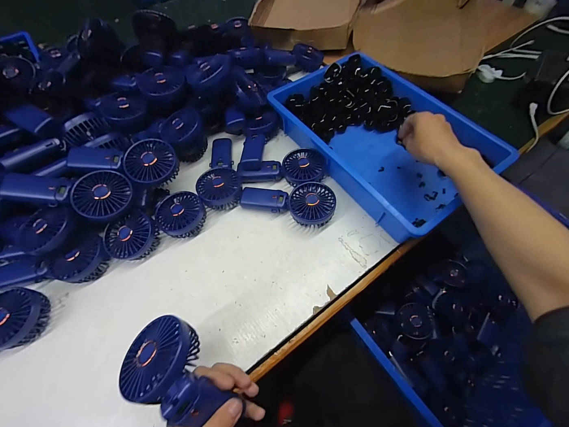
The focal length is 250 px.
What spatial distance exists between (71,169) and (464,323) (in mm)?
1049

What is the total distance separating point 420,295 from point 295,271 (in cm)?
49.4

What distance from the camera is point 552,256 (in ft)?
0.91

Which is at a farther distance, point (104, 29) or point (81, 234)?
point (104, 29)

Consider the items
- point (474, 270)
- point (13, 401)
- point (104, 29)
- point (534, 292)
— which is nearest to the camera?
point (534, 292)

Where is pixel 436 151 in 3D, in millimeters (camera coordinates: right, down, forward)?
(243, -98, 404)

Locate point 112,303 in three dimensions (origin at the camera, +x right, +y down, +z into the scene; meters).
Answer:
(-0.292, 0.153, 0.431)

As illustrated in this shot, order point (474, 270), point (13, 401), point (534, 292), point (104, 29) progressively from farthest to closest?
point (474, 270), point (104, 29), point (13, 401), point (534, 292)

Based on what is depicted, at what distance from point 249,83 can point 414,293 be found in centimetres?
70.9

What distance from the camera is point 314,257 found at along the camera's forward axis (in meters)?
0.46

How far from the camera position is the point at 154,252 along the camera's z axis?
1.558 ft

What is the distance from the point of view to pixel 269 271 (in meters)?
0.45

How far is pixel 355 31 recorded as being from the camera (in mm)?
802

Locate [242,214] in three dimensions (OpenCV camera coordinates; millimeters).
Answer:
(-84, 2, 507)

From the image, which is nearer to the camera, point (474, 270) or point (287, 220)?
point (287, 220)

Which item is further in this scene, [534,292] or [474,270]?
[474,270]

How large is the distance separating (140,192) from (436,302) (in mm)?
876

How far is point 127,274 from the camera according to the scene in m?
0.46

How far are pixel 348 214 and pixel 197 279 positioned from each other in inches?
12.09

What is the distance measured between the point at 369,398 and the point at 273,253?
1.055 feet

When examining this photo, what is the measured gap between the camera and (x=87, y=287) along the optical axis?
1.458 ft

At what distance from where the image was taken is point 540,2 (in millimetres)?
895

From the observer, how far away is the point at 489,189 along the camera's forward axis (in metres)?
0.34
